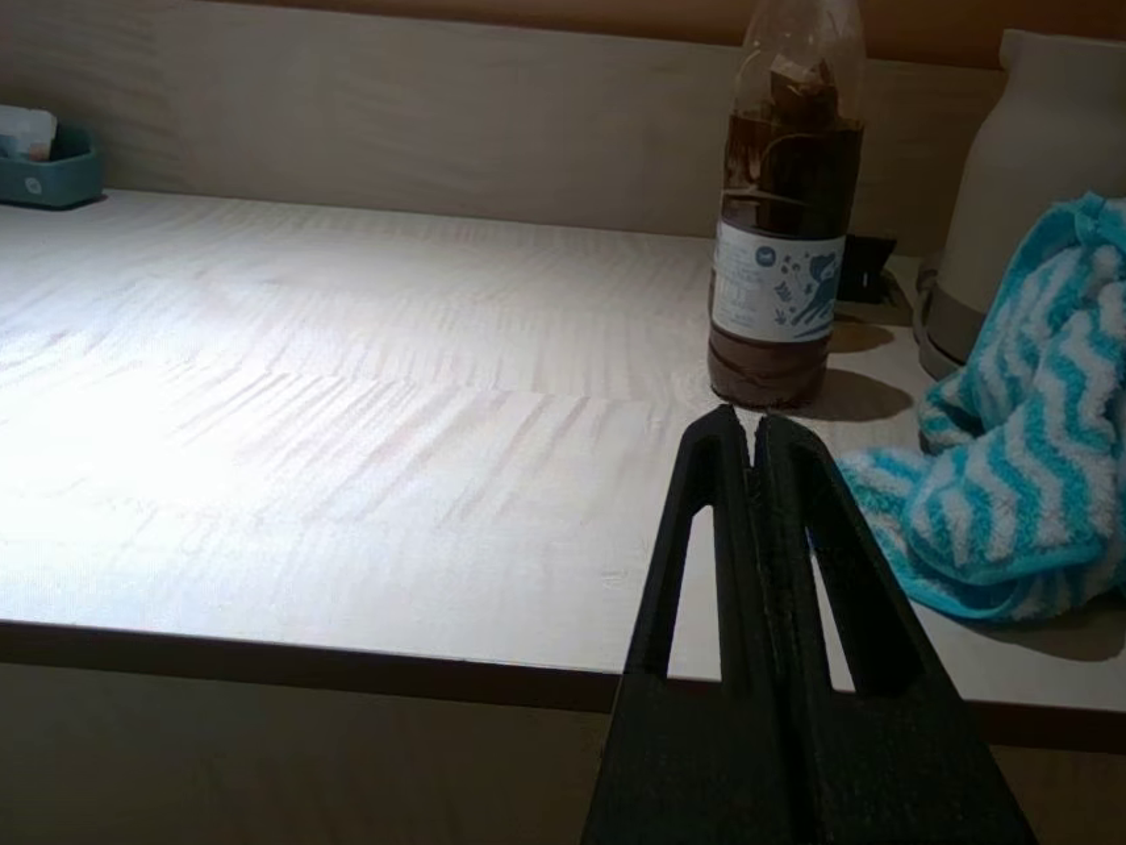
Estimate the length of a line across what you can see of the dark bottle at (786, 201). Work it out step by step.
Real size ~ 6.2 cm
Edges: (723, 194), (849, 209)
Size in pixels = sqrt((849 - 723)**2 + (209 - 194)**2) = 127 px
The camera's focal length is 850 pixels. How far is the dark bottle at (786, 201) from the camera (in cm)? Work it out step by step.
Distance from the camera = focal length * real size / size in pixels = 850 * 6.2 / 127 = 41.5 cm
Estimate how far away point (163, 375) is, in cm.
43.9
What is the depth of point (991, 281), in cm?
45.9
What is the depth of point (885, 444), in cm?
43.4
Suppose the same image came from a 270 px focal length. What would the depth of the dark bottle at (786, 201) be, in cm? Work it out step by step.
Distance from the camera = focal length * real size / size in pixels = 270 * 6.2 / 127 = 13.2 cm
